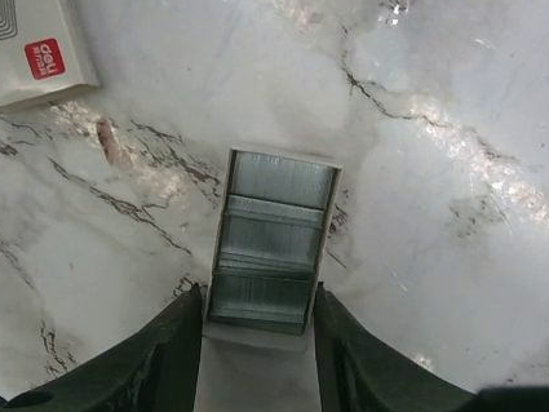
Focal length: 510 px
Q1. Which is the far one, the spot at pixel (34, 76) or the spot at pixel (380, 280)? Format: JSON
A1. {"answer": "spot at pixel (380, 280)"}

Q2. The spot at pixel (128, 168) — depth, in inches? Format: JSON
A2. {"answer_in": 5.8}

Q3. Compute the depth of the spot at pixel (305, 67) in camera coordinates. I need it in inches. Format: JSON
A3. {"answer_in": 5.5}

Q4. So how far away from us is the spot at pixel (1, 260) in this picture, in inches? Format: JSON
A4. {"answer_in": 6.0}

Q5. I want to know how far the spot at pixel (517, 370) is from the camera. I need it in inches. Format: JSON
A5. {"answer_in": 6.1}

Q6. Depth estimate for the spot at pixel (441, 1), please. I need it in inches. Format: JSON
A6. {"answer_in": 5.3}

